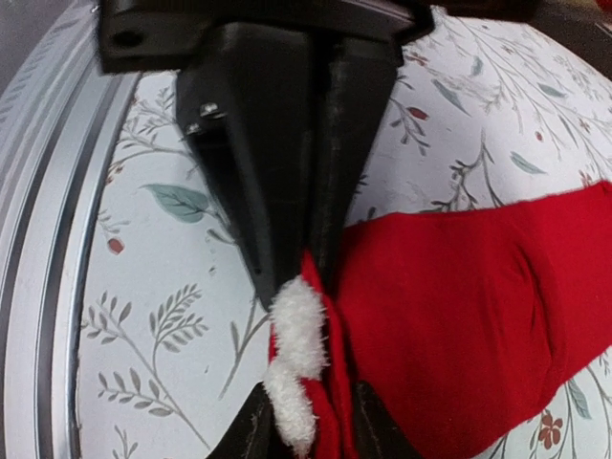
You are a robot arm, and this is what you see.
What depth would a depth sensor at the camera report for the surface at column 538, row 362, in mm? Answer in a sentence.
That's 92 mm.

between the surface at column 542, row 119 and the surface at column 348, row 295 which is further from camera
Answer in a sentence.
The surface at column 542, row 119 is the more distant one.

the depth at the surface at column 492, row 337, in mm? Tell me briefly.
Approximately 94 mm.

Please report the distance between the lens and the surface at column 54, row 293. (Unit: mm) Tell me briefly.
Depth: 105 mm.

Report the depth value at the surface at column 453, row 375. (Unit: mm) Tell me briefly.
Roughly 86 mm.

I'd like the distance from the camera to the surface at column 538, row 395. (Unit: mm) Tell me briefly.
87 mm.

